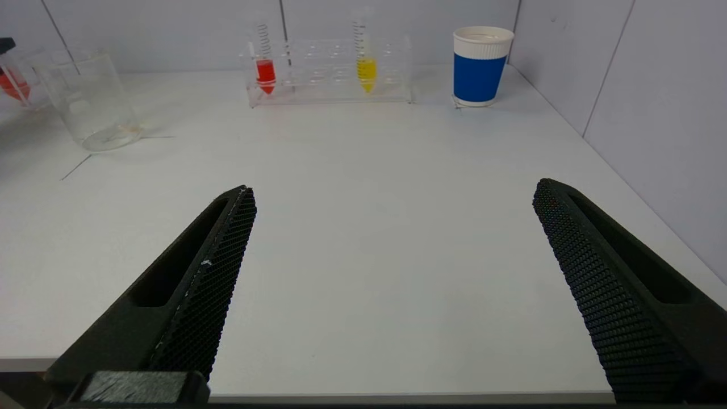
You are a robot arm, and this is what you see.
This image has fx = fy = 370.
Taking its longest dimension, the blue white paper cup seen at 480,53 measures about 109 mm.
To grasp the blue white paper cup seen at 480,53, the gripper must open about 64 mm.
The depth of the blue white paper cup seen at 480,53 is 464 mm.
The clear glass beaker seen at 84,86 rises 104 mm from the tabletop.
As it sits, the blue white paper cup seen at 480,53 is 93 mm tall.
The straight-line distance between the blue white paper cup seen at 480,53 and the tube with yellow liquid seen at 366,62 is 151 mm.
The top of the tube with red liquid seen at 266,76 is 106 mm above the tabletop.
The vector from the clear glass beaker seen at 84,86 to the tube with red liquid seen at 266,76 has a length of 219 mm.
